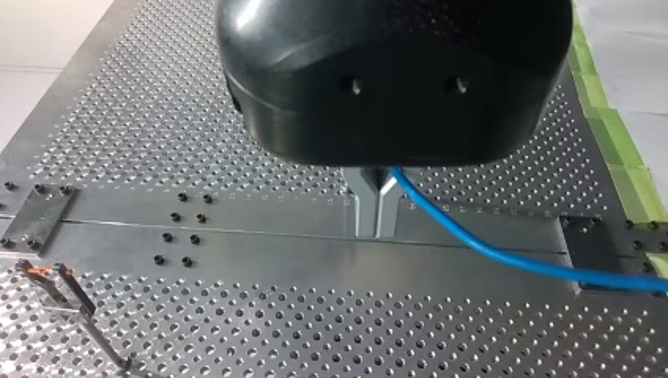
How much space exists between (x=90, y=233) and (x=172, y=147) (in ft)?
0.51

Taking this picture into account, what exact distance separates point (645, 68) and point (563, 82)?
0.507 ft

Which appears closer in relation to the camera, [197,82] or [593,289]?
[593,289]

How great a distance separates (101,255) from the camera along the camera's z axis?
0.52m

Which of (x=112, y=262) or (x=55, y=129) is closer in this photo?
(x=112, y=262)

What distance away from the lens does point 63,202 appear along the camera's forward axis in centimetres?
56.5

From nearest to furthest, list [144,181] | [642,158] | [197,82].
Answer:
[144,181] → [642,158] → [197,82]

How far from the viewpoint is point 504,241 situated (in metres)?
0.54

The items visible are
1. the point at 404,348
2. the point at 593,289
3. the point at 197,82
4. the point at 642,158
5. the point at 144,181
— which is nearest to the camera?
the point at 404,348

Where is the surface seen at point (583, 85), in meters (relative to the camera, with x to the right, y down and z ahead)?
(0.374, -0.181, 0.736)

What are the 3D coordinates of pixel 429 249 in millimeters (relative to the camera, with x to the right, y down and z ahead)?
(101, 51, 536)

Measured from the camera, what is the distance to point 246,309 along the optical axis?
0.48 m

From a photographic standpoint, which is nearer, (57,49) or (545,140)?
(545,140)

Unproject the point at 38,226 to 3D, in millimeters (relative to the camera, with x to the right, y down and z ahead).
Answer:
(-339, 25, 541)

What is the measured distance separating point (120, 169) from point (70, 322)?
209mm

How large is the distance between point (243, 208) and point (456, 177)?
26.8 centimetres

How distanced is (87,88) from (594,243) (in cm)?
71.3

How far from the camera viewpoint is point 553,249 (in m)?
0.54

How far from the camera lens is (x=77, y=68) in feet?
2.43

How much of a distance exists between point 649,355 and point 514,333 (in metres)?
0.13

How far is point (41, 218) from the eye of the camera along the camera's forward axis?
54.9 cm

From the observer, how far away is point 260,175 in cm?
60.5

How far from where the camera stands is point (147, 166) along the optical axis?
612 millimetres
